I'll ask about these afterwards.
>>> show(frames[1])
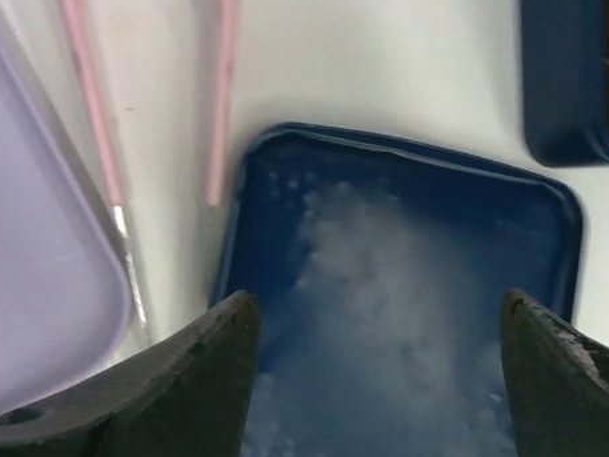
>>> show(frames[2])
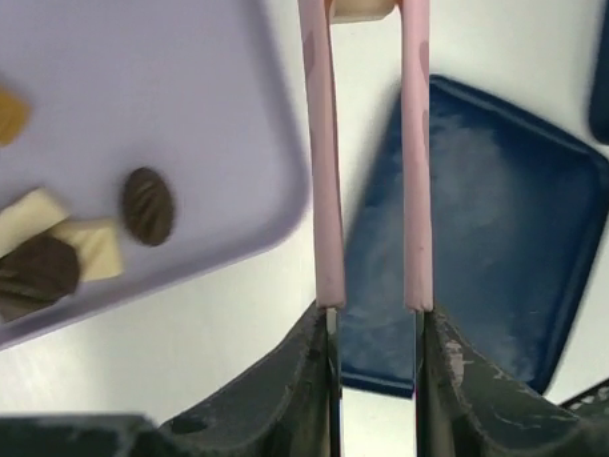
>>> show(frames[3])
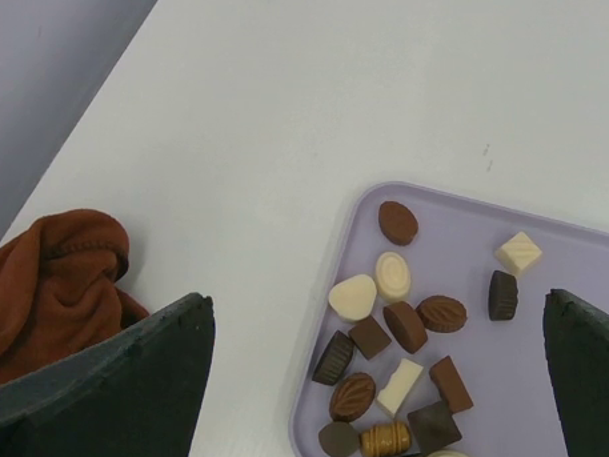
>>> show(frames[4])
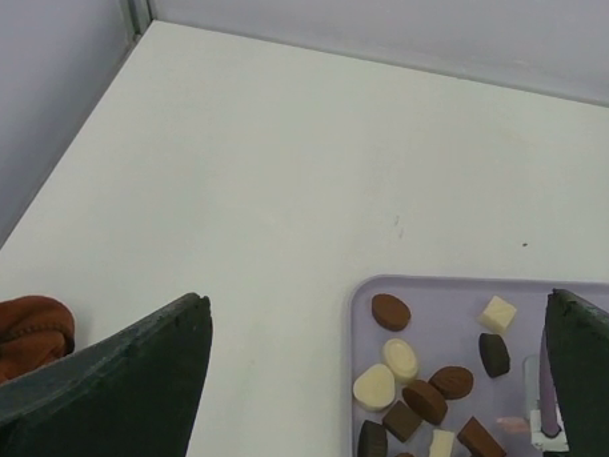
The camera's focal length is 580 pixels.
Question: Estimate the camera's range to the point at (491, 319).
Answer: about 47 centimetres

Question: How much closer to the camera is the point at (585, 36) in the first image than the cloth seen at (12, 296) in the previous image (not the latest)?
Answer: 11 centimetres

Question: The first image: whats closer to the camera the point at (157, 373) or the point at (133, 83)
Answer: the point at (157, 373)

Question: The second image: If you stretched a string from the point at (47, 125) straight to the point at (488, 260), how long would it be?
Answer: about 25 centimetres

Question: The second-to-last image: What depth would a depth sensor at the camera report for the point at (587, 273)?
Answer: about 41 centimetres

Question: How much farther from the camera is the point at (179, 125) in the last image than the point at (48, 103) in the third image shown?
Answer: 11 centimetres

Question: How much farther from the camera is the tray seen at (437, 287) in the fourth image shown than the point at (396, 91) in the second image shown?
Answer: 18 centimetres

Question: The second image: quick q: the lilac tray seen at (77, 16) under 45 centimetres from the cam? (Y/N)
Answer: Y

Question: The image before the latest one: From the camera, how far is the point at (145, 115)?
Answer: about 49 centimetres

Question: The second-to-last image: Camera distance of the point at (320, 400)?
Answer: about 38 centimetres

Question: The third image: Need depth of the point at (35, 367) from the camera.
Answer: about 35 centimetres

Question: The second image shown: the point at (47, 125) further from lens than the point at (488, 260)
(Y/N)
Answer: N

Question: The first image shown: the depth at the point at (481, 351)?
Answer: about 29 centimetres

